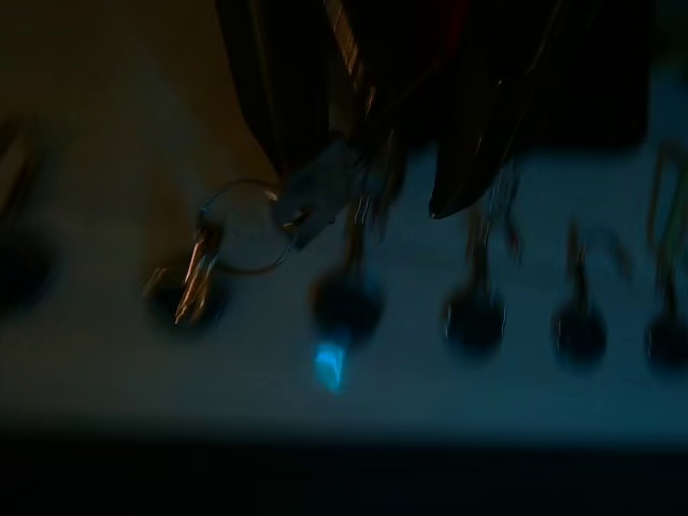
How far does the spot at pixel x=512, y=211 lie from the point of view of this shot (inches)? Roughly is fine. 5
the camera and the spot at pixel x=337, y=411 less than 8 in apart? Yes.
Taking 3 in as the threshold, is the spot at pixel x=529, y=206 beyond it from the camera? Yes.
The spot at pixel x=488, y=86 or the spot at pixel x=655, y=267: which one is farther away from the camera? spot at pixel x=655, y=267
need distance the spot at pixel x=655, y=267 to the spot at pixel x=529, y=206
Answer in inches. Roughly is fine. 2
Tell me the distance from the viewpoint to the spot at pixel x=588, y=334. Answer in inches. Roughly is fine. 5
